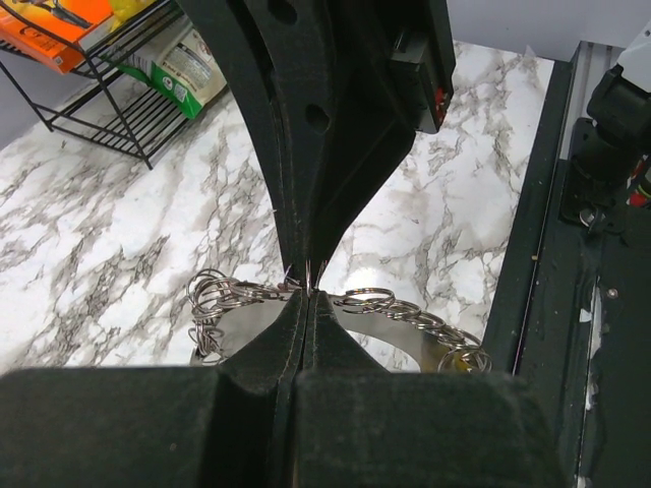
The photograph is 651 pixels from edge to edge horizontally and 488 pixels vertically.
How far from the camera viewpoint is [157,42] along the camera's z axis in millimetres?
540

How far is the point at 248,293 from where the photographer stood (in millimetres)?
162

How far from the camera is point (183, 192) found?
1.711 feet

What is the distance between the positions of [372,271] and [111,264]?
30.4 centimetres

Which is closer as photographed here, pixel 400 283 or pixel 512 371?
pixel 512 371

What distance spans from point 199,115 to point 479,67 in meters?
0.460

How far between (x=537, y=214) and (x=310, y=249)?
425 mm

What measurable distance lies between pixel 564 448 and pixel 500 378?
0.401 m

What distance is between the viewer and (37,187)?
1.754 ft

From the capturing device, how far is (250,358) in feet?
0.274

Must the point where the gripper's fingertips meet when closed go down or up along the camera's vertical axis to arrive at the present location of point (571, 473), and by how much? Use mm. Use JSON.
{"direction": "down", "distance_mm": 171}

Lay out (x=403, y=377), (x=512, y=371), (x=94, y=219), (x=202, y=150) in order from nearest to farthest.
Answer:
(x=403, y=377)
(x=512, y=371)
(x=94, y=219)
(x=202, y=150)

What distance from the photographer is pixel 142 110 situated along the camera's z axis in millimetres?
608

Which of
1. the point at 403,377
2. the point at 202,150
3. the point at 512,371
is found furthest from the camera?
the point at 202,150

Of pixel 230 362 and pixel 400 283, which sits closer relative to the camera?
pixel 230 362

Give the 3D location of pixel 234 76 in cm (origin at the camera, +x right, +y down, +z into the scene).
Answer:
(-2.9, -5.4, 12.4)

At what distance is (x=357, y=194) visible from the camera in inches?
6.72

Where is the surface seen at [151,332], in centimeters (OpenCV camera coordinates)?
(-18.6, 8.8, 41.5)

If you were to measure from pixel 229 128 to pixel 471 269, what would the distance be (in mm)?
394

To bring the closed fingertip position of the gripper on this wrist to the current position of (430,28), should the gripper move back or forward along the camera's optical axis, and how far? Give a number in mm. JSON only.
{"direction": "back", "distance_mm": 27}

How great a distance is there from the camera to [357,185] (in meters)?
0.168

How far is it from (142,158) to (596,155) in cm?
57.6

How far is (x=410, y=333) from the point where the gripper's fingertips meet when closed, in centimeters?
4.2

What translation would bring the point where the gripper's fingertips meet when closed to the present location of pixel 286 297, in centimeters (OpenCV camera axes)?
(-1.0, 0.1, 1.1)

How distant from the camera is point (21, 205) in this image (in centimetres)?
51.7

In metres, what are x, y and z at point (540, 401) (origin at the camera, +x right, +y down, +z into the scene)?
(0.198, 0.142, 0.369)

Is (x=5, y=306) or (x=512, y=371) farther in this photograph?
(x=5, y=306)
